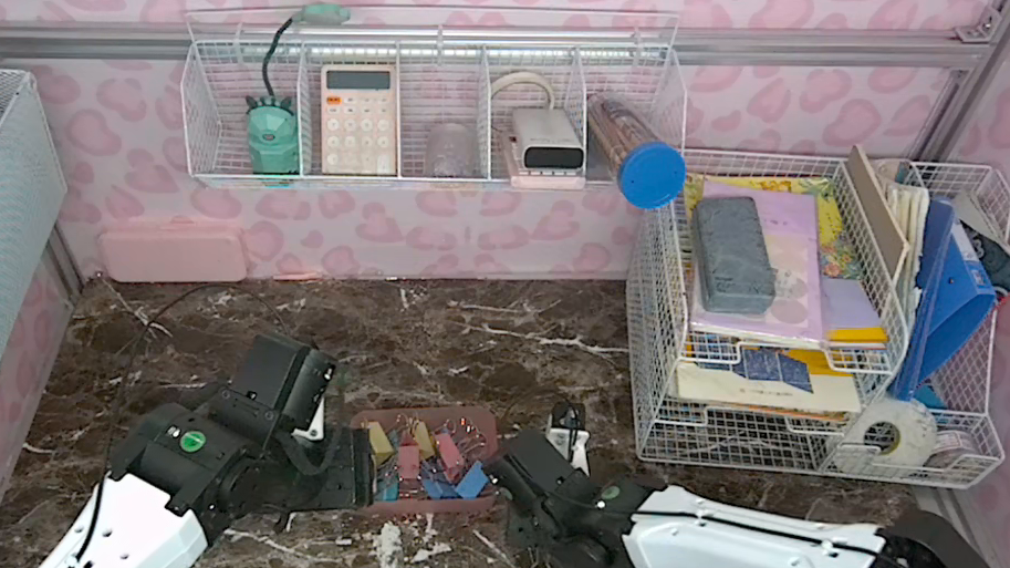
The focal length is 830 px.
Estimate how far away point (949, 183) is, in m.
1.025
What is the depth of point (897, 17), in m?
0.965
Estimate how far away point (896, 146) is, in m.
1.094
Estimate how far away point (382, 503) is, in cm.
97.0
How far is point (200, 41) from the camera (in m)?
0.940
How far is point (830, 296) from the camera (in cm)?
91.4
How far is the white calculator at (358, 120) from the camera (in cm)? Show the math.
Actual size ~ 12.9 cm
Endpoints: (358, 63), (358, 176)
Apparent size = 176 - 63 = 113 px
Depth = focal length * actual size / apparent size = 830 * 12.9 / 113 = 94.8 cm
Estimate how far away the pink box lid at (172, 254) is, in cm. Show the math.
Actual size ~ 22.6 cm
Endpoints: (96, 254), (249, 254)
Apparent size = 249 - 96 = 153 px
Depth = focal length * actual size / apparent size = 830 * 22.6 / 153 = 122.6 cm
